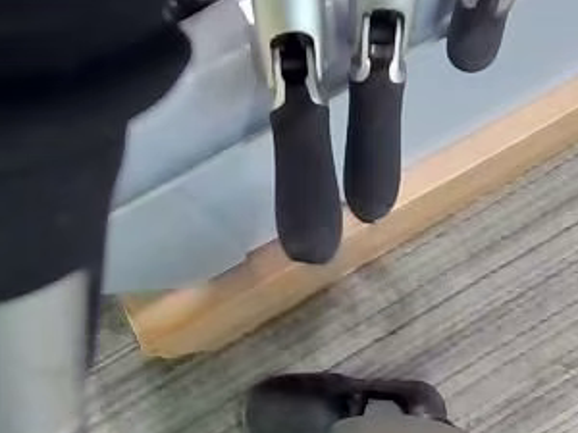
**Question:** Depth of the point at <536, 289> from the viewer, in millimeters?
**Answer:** 653 millimeters.

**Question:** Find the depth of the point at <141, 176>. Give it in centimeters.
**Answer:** 15.6 centimeters.

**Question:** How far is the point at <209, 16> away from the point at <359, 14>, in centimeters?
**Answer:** 3.7 centimeters.

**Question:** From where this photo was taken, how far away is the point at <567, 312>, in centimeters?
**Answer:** 64.5 centimeters.

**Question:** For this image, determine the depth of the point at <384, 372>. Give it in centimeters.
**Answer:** 65.3 centimeters.

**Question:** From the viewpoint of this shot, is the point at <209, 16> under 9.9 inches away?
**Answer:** Yes.

